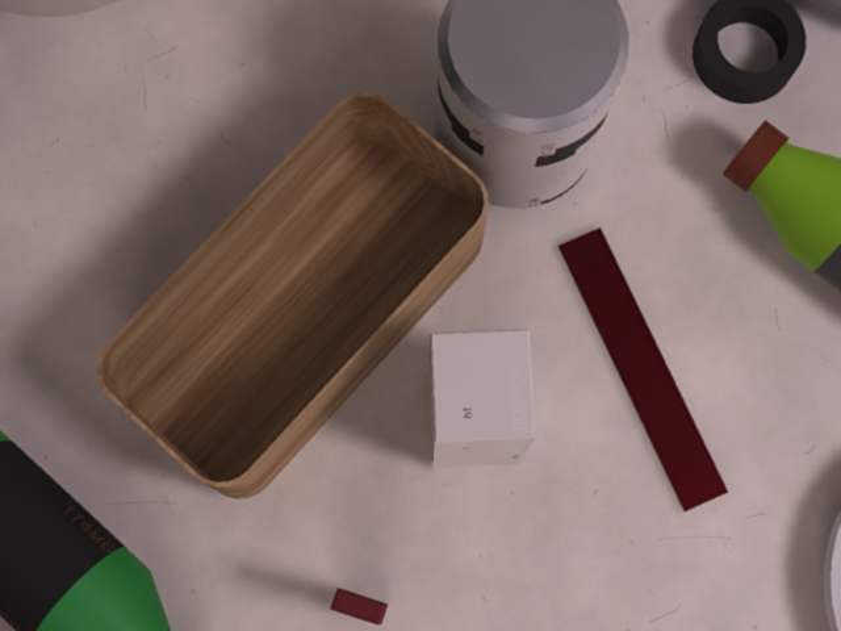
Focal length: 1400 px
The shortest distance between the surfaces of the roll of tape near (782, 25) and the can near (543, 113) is 5.2 centimeters.
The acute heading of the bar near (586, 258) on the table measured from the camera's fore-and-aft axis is 23 deg.
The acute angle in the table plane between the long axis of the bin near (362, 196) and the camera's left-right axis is 48 deg.
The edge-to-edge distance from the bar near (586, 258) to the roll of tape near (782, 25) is 8.5 centimeters.
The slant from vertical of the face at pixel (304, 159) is 0 deg.
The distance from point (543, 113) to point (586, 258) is 11.4 centimeters.
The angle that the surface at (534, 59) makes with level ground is 0 deg.
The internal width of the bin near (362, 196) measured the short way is 7.5 centimeters.
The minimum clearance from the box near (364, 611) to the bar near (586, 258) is 13.3 centimeters.
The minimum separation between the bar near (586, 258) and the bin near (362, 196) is 3.4 centimeters.
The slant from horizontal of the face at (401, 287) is 0 deg.
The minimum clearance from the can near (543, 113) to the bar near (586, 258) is 2.0 centimeters.
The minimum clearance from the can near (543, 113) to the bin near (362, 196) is 0.5 centimeters.
